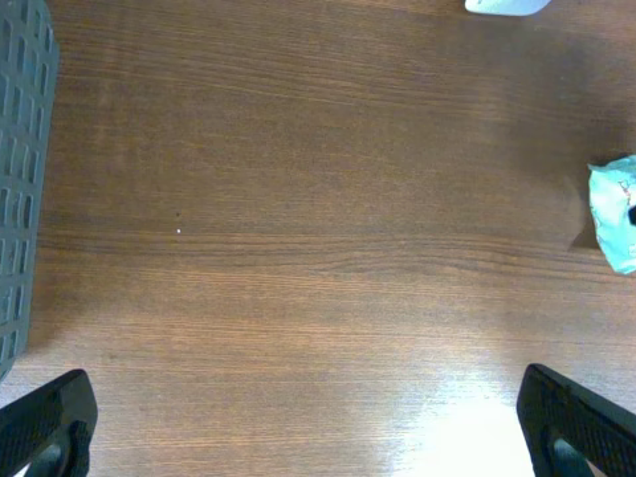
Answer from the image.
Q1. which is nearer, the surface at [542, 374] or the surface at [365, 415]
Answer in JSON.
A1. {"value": "surface at [542, 374]"}

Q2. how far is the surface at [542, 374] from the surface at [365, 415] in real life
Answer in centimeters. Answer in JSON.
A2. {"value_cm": 37.5}

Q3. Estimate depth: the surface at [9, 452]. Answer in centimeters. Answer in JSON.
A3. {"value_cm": 6.8}

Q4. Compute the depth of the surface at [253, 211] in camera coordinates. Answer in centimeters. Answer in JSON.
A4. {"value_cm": 42.4}

